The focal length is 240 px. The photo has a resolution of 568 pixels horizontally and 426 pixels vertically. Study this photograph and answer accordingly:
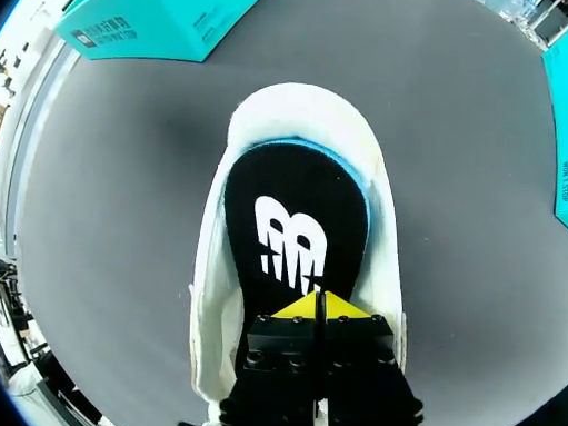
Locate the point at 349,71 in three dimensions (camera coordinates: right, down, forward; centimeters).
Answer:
(5.5, -12.8, 17.7)

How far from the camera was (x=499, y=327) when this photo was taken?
0.135 meters

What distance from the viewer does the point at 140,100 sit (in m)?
0.216

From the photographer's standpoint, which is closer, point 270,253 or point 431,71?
point 270,253

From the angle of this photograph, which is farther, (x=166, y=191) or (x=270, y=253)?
(x=166, y=191)

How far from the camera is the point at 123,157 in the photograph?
0.213 m

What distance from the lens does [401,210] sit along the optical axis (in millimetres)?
162

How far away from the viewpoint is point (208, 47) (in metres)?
0.193

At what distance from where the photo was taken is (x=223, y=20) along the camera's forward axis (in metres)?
0.184

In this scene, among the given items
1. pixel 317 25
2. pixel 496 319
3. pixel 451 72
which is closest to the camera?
pixel 496 319

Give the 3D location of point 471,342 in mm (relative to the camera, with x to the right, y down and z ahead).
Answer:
(169, 126, 140)

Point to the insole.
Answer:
(297, 213)

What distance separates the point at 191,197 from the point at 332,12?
24.4 cm

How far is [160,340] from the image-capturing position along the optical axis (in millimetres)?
192

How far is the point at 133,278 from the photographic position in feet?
0.658

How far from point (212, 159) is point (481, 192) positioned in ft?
0.783

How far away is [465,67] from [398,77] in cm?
9.4

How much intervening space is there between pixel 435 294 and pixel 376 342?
125mm
